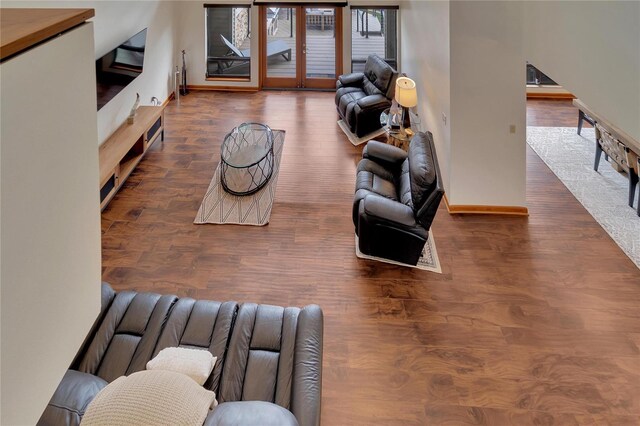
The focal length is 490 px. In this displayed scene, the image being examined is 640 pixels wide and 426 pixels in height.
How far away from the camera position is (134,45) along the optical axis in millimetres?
6887

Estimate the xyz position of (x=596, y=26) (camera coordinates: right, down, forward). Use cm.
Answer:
(198, -133, 349)

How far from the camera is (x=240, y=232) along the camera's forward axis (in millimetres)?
5582

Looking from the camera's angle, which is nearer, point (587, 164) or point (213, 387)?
point (213, 387)

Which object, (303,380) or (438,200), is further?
(438,200)

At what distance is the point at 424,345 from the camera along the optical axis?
3.97 m

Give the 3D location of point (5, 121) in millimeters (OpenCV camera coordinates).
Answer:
(-488, -142, 757)

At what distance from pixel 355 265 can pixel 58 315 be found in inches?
163

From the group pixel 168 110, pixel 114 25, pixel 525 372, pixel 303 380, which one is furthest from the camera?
pixel 168 110

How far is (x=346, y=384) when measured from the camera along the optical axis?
361 centimetres

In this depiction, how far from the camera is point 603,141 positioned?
22.8ft

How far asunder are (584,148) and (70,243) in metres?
8.51

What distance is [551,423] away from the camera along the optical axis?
3.30 m

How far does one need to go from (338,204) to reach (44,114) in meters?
5.38

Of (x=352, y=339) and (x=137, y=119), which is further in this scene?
(x=137, y=119)

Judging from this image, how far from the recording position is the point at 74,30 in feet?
3.22

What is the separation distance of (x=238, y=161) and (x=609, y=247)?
4.55 meters

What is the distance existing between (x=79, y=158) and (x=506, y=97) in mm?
5476

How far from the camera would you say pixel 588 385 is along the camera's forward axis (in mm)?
3588

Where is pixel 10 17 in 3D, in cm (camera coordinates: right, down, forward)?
(-59, -37, 93)

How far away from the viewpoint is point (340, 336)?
4062 mm

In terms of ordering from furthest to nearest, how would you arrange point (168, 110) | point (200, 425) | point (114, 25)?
point (168, 110) > point (114, 25) > point (200, 425)

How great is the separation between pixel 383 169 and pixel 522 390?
3.08m
